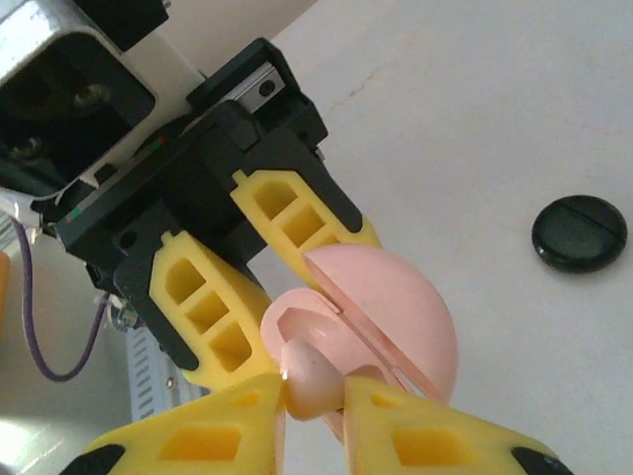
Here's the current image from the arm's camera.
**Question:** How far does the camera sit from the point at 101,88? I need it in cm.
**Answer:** Roughly 8.8 centimetres from the viewpoint.

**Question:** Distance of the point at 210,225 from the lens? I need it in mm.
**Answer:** About 152 millimetres from the camera.

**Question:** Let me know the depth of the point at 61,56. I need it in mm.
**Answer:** The point at 61,56 sits about 77 millimetres away.

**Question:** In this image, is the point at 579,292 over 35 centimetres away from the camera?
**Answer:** no

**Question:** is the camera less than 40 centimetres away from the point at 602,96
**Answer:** yes

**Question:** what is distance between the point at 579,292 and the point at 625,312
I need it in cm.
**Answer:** Somewhere around 2.5 centimetres.

